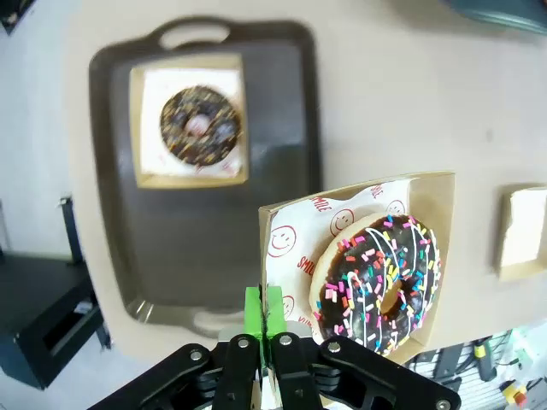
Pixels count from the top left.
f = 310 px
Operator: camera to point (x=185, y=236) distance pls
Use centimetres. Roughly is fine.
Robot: about 40 cm
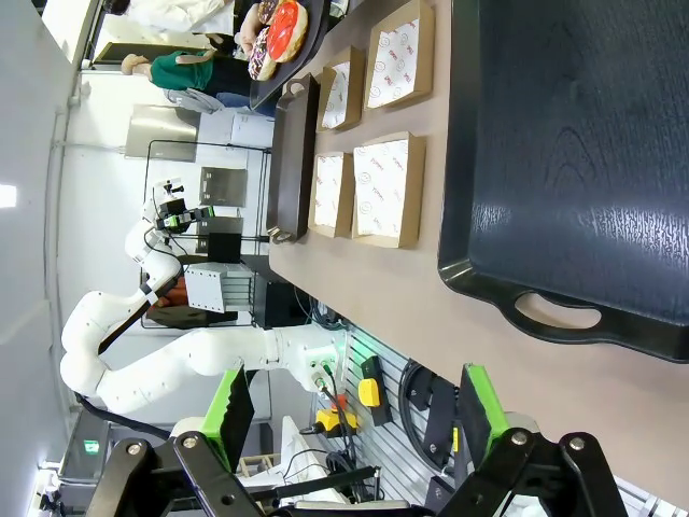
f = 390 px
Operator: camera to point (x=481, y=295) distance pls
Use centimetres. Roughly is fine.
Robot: about 35 cm
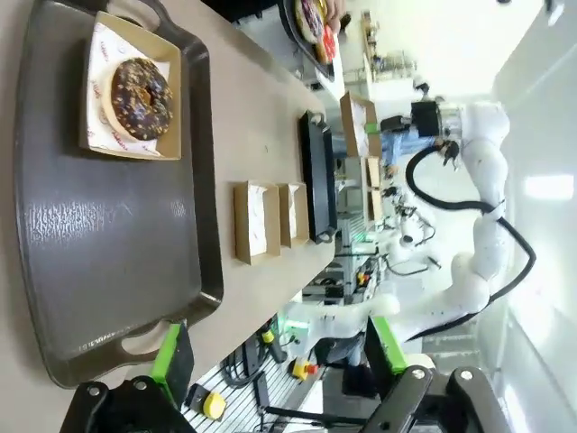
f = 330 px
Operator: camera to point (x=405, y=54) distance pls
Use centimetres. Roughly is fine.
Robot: about 389 cm
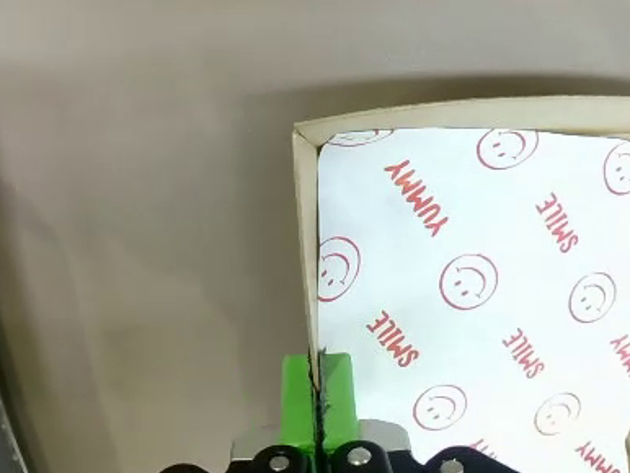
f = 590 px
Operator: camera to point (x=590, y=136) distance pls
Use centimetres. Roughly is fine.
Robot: about 16 cm
